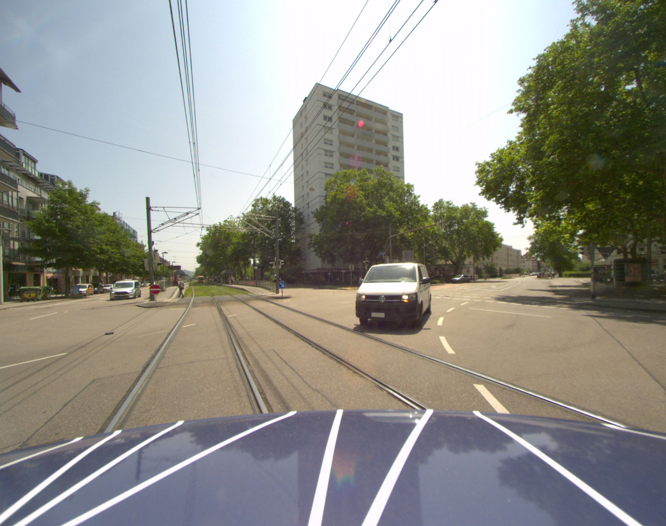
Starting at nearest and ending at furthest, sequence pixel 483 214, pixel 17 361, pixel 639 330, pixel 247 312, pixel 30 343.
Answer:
pixel 17 361
pixel 639 330
pixel 30 343
pixel 247 312
pixel 483 214

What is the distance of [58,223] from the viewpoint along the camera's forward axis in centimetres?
3243

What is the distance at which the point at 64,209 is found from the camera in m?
33.0

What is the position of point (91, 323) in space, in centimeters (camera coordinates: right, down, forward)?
(-1033, 260, 1157)

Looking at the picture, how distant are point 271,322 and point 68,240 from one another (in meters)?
35.9

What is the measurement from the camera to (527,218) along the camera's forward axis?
29.1m

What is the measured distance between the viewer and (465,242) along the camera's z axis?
5974 cm

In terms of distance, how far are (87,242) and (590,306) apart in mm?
46108

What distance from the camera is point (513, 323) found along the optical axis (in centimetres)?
816

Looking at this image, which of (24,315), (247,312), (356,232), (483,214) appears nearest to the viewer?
(247,312)

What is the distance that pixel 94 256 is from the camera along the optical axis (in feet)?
107

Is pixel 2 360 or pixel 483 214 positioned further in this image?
pixel 483 214

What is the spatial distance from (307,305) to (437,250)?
5183 centimetres

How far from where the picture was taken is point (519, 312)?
1045 cm

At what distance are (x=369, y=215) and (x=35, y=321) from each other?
123 feet

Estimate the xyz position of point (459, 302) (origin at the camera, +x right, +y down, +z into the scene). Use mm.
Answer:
(6983, 2170, 14283)

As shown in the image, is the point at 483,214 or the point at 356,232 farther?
the point at 483,214

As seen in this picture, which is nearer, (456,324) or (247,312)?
(456,324)

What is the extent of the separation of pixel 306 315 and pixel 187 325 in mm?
4428

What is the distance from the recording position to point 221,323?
1031 centimetres

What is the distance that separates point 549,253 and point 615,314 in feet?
285

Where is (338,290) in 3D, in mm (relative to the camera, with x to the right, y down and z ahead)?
(720, 3180, 29740)

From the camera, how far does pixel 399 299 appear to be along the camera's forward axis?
7353 millimetres
